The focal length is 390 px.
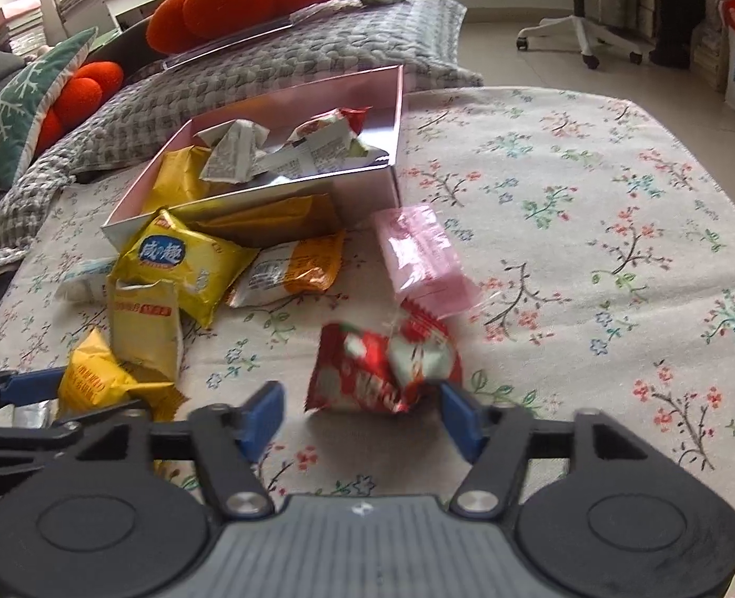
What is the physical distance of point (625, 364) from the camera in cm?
15.4

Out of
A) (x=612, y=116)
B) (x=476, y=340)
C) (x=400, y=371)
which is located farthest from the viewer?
(x=612, y=116)

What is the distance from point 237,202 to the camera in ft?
0.771

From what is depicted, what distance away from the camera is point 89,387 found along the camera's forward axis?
15.8cm

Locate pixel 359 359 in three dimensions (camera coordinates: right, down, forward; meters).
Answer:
(-0.003, 0.022, 0.144)

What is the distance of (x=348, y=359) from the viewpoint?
0.484 feet

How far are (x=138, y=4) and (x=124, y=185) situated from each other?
129.9 centimetres

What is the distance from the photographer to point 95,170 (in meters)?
0.466

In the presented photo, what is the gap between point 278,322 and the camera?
215 millimetres

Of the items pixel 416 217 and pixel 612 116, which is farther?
pixel 612 116

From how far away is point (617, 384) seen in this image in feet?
0.489

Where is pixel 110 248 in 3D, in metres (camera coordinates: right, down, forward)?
(-0.253, -0.049, 0.324)

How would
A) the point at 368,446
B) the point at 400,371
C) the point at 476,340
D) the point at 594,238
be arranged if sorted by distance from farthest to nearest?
1. the point at 594,238
2. the point at 476,340
3. the point at 368,446
4. the point at 400,371

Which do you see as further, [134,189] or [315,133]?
[134,189]

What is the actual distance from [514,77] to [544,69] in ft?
0.519

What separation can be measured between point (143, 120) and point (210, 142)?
0.233m

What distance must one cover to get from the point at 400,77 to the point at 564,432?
1.045 feet

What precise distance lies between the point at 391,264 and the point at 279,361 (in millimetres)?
76

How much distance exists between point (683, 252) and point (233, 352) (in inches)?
10.96

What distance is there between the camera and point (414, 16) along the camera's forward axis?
1.511ft

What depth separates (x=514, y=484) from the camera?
0.202 feet

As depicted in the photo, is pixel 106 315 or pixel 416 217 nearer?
pixel 416 217

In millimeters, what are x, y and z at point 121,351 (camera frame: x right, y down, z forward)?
(-157, 33, 213)
